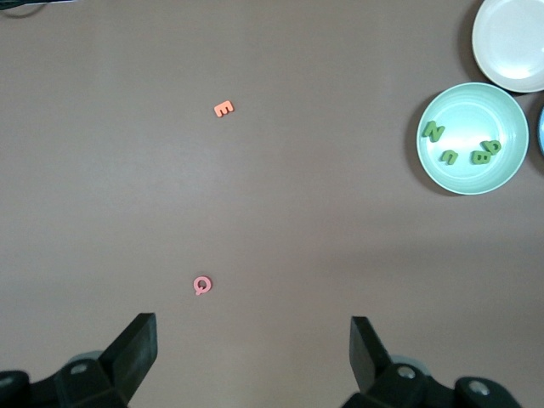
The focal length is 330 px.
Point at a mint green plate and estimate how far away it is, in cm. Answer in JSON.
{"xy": [477, 112], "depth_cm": 60.0}
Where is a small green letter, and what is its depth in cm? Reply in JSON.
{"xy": [431, 131], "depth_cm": 60.0}
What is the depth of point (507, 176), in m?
0.587
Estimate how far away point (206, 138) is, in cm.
61.8
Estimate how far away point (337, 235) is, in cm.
62.4
